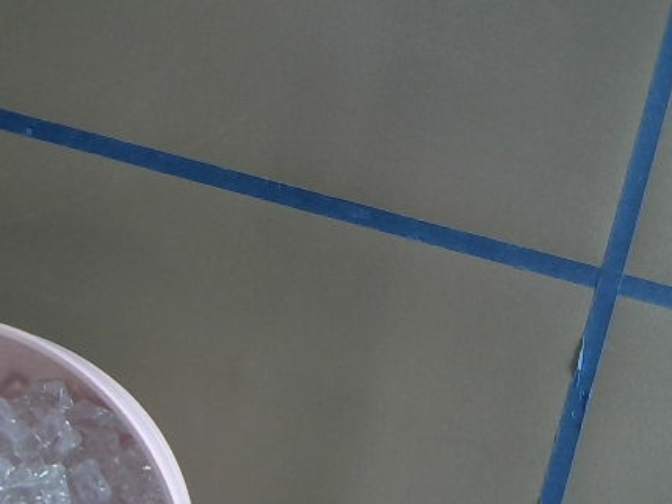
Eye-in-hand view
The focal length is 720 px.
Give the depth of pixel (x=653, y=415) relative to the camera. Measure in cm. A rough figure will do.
Roughly 33cm from the viewpoint.
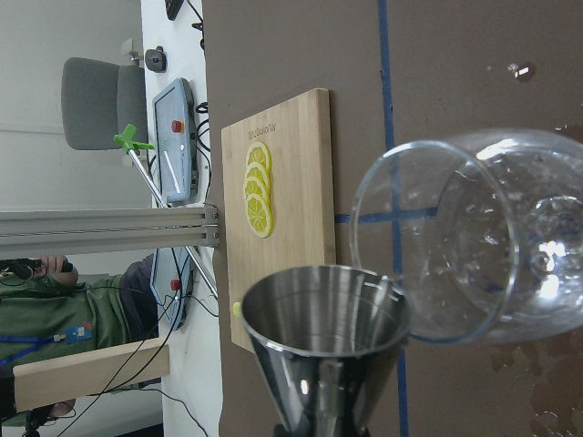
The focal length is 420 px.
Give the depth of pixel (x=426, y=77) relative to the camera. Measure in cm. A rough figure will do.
Roughly 36cm from the viewpoint.
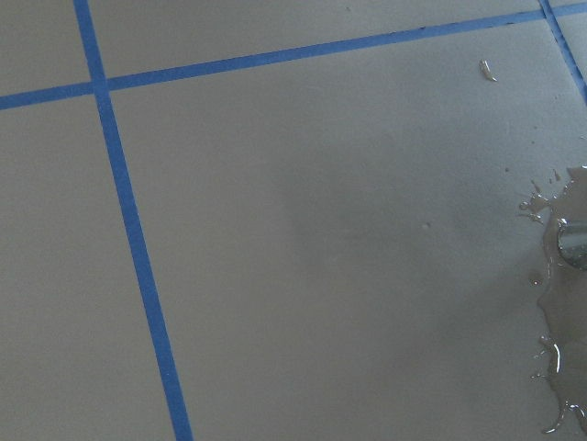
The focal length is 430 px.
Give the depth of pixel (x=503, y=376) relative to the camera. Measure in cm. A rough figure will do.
Roughly 31cm from the viewpoint.
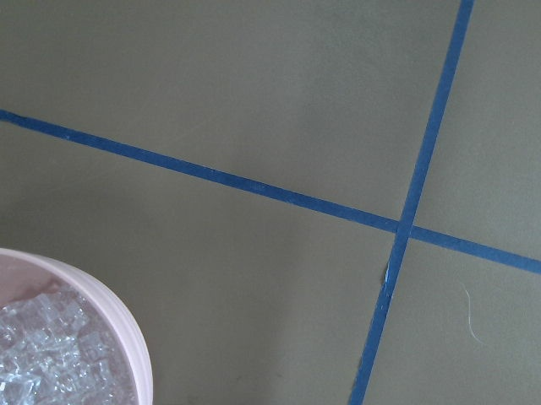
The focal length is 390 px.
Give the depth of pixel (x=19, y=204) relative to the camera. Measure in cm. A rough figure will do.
Roughly 33cm from the viewpoint.
